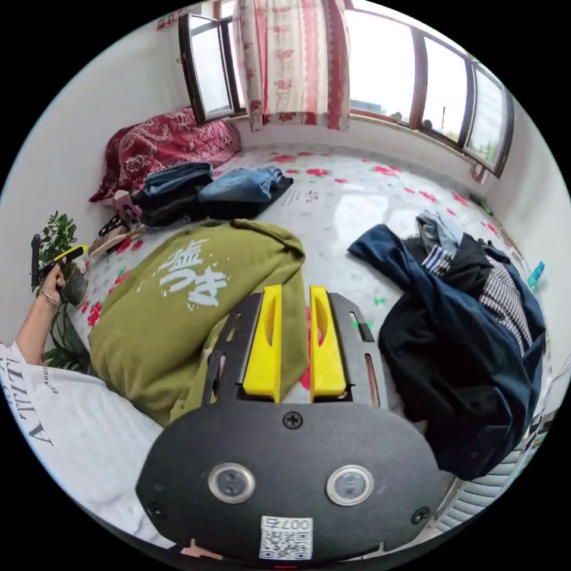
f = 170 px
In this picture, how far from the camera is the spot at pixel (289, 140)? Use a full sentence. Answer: From the viewpoint of this photo, the spot at pixel (289, 140) is 1.287 m away.
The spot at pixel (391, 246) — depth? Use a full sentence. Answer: The spot at pixel (391, 246) sits 0.497 m from the camera.
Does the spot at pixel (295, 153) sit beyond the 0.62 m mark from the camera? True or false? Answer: True.
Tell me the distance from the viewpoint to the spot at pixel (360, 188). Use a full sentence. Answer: Relative to the camera, the spot at pixel (360, 188) sits at a depth of 0.801 m.
